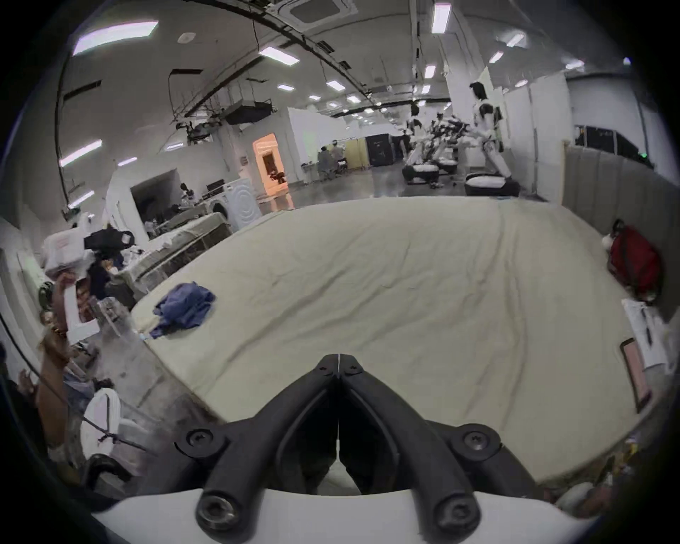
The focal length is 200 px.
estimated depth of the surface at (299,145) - 6.127 meters
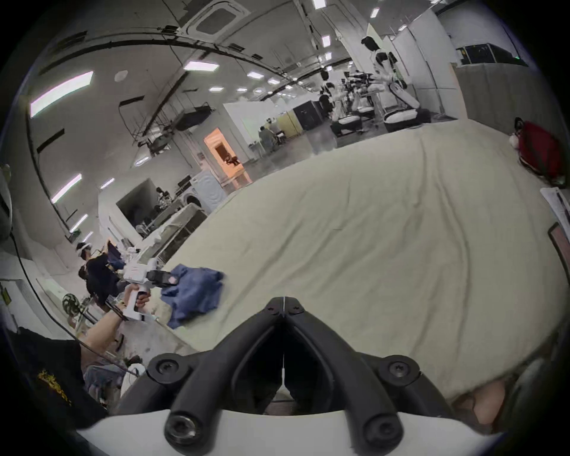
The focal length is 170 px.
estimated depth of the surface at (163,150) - 5.859 meters
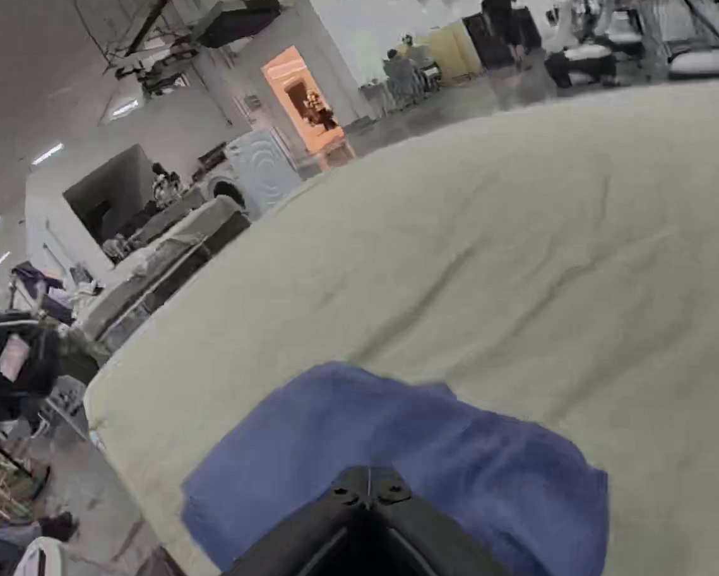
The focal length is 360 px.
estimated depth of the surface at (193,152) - 6.757 meters
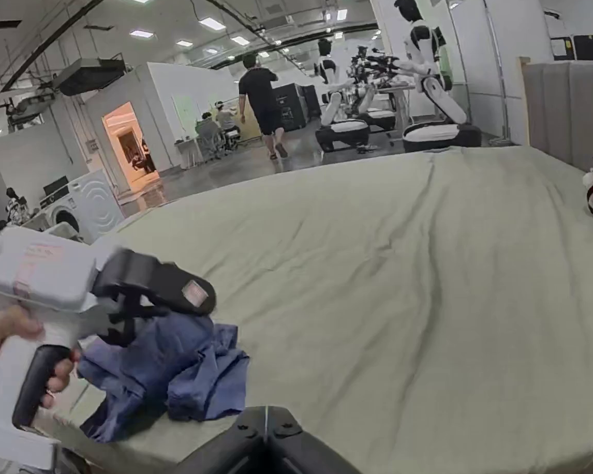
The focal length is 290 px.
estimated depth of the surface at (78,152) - 6.201 meters
